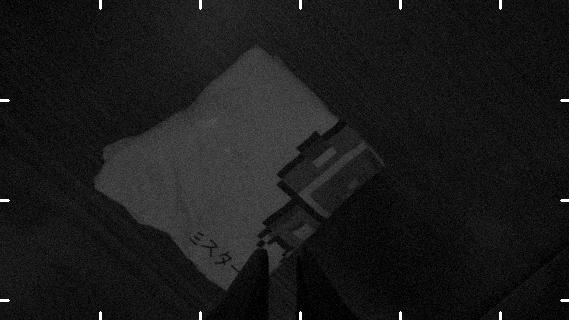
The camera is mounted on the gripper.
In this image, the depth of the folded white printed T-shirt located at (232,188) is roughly 0.223 m.
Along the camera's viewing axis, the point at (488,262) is 0.277 m out.
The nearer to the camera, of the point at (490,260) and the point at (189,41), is the point at (189,41).
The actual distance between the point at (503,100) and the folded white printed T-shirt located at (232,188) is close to 0.242 m.
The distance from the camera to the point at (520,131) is 0.252 m.
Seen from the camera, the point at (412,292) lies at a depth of 0.283 m.
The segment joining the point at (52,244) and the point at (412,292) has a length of 0.354 m.
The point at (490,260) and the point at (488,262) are 0.003 m apart.
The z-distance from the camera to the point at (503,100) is 0.247 m.
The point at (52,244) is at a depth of 0.274 m.
